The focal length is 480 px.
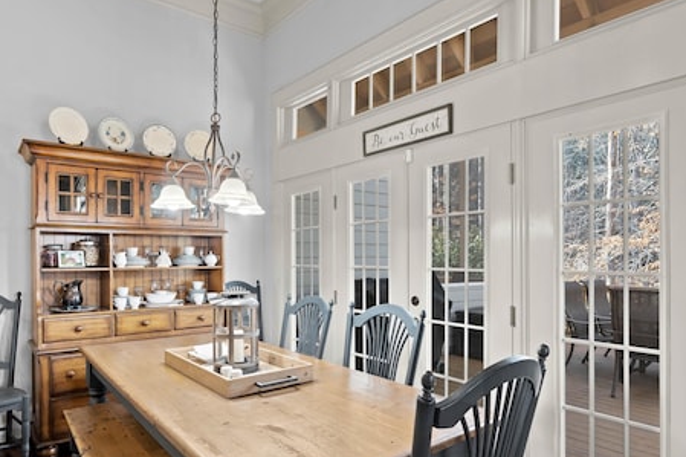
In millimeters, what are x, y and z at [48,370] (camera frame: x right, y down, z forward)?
(-2040, 981, 3102)

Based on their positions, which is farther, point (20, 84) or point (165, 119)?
point (165, 119)

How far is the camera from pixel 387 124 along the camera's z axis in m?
3.51

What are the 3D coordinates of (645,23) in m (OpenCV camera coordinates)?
(1.34, -0.90, 2.32)

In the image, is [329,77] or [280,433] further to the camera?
[329,77]

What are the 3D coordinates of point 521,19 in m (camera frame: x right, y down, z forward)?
(0.96, -1.13, 2.78)

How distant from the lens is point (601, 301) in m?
2.43

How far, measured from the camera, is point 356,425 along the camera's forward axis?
1546mm

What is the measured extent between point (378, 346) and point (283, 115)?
2830mm

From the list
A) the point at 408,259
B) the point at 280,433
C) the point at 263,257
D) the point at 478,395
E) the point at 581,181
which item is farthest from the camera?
the point at 263,257

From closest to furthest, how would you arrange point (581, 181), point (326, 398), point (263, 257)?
1. point (326, 398)
2. point (581, 181)
3. point (263, 257)

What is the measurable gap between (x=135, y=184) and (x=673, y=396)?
3588mm

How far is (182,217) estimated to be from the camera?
392 cm

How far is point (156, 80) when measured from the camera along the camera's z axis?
4192 mm

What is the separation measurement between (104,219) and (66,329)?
85cm

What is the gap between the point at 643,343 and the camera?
2287 millimetres

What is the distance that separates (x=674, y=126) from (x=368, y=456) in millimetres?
1944

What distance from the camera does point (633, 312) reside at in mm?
2329

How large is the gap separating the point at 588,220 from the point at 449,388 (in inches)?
52.1

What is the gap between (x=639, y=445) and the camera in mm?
2257

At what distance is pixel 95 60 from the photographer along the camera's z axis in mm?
3867

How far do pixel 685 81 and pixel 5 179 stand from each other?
13.5ft
